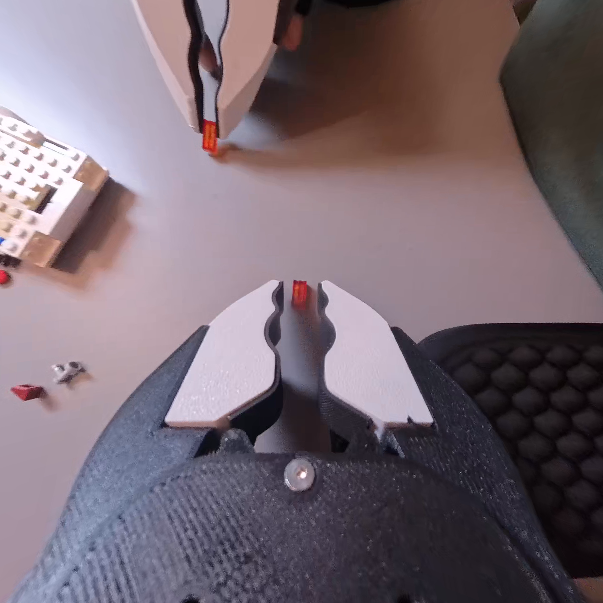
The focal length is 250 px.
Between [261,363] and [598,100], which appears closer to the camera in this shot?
[261,363]

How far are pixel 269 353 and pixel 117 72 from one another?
218 millimetres

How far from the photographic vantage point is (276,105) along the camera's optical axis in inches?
6.79

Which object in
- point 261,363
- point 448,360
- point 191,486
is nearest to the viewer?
point 191,486

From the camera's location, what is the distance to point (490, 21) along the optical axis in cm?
19.8

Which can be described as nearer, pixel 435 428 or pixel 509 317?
pixel 435 428

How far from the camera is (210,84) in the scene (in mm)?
170

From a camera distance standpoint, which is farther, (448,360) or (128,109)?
(128,109)

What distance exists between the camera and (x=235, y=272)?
15.3cm

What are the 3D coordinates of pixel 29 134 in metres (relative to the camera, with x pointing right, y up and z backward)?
(-0.142, 0.087, -0.132)

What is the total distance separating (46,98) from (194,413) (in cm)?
22.7

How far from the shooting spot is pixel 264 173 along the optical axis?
164 millimetres

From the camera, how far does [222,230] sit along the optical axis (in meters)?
0.16

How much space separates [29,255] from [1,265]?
1.24 inches

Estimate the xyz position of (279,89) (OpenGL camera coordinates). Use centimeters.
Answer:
(-1.5, 14.6, -17.5)

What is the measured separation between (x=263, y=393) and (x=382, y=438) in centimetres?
3.3

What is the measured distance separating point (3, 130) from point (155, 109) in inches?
3.06

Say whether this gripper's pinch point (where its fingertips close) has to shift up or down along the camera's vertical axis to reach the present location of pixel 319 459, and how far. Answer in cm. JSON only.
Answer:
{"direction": "down", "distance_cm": 4.2}

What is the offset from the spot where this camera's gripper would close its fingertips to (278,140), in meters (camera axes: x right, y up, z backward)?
(-0.015, 0.098, -0.024)

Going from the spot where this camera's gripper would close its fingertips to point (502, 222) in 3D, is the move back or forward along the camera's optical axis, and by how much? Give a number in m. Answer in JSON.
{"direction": "forward", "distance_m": 0.027}

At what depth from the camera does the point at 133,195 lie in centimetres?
15.5

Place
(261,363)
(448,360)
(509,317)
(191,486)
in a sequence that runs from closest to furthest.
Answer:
1. (191,486)
2. (261,363)
3. (448,360)
4. (509,317)

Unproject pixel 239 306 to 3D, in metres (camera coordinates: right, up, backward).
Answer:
(-0.026, -0.002, -0.105)

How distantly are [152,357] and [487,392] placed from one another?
0.597 ft

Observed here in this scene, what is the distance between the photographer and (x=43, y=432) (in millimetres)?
131

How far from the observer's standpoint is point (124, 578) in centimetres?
3.8

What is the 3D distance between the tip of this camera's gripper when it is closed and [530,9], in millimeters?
293
